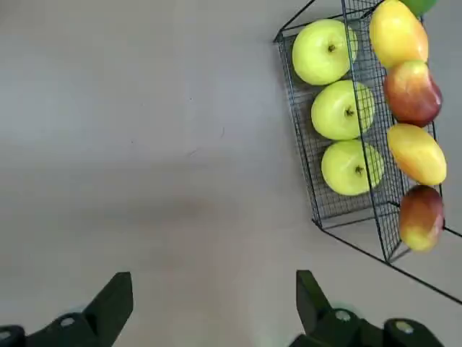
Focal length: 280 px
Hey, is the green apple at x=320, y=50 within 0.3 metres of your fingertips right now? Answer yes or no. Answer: No.
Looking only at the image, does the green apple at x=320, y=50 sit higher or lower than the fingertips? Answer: Higher.
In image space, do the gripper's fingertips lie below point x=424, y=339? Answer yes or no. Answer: No.
